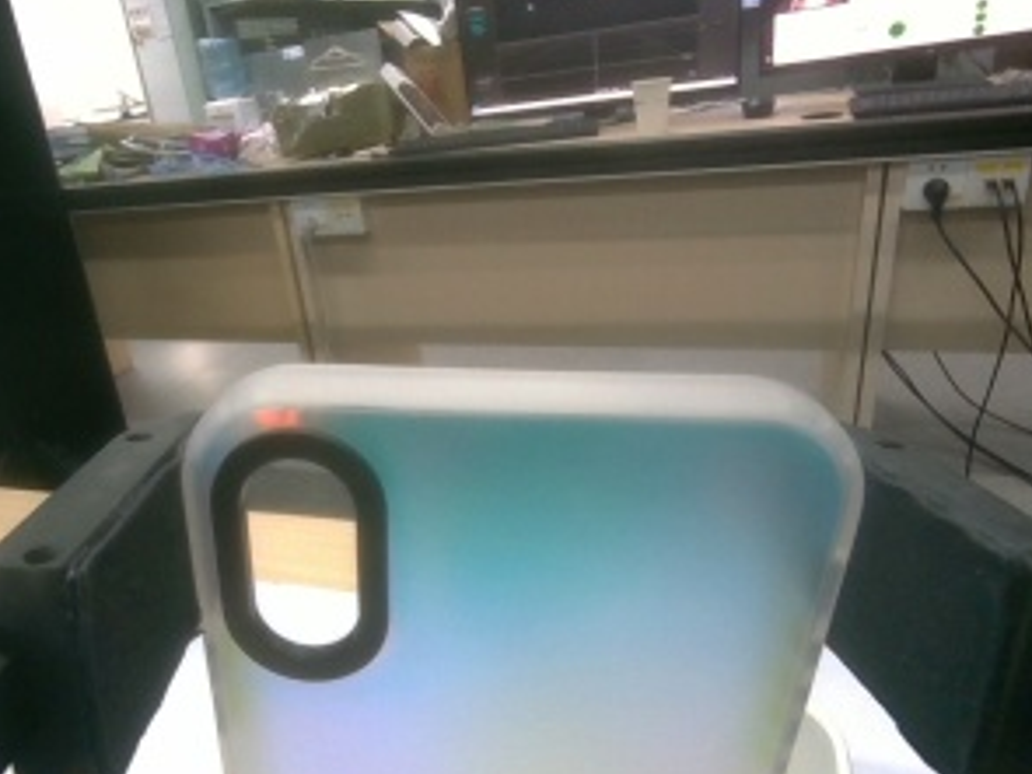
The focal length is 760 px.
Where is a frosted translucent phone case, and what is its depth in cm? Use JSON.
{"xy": [617, 516], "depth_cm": 7.0}
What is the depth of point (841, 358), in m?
1.49
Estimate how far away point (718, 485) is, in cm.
6.9
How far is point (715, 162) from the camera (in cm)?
122.0
